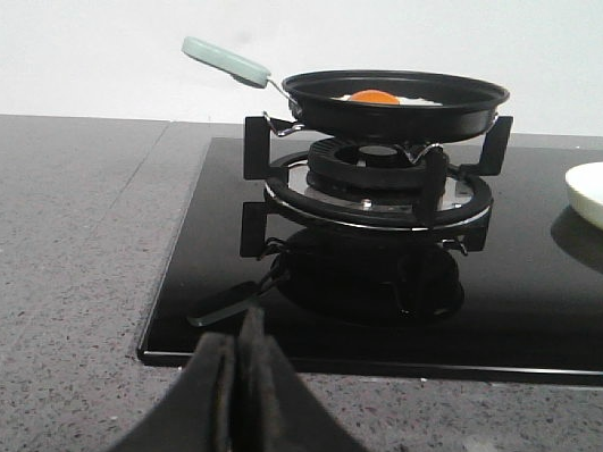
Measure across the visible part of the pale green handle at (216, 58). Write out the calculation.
Physical size ≈ 6.4 cm
Opposite edges: (183, 43), (269, 82)
Size in the image = √((269 − 183)² + (82 − 43)²) = 94 px
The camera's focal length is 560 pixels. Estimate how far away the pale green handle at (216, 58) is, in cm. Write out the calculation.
Depth = focal length × physical size / size in the image = 560 × 6.4 / 94 = 38.1 cm
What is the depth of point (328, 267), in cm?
34.1
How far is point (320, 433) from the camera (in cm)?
8.0
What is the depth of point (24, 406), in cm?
22.5
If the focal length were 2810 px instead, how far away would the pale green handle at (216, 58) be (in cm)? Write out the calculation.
Depth = focal length × physical size / size in the image = 2810 × 6.4 / 94 = 191.3 cm
